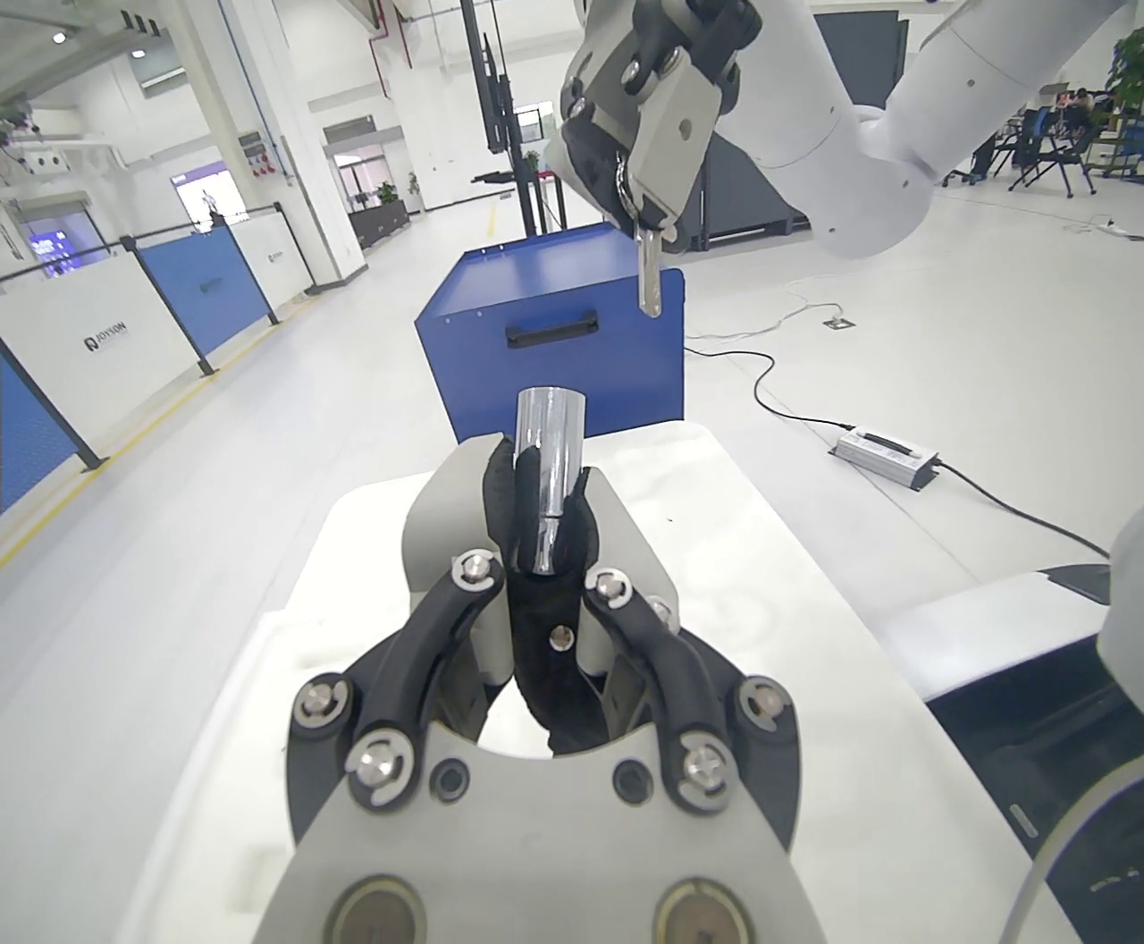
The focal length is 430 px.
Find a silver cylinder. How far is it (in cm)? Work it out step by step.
Position in the image: (550, 414)
Edges: (541, 574), (552, 387)
Size in pixels = √((552 − 541)² + (574 − 387)²) = 187 px
Physical size ≈ 5.1 cm
Depth = focal length × physical size / size in pixels = 430 × 5.1 / 187 = 11.7 cm
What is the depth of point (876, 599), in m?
1.017
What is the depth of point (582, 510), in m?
0.107
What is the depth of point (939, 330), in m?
2.005
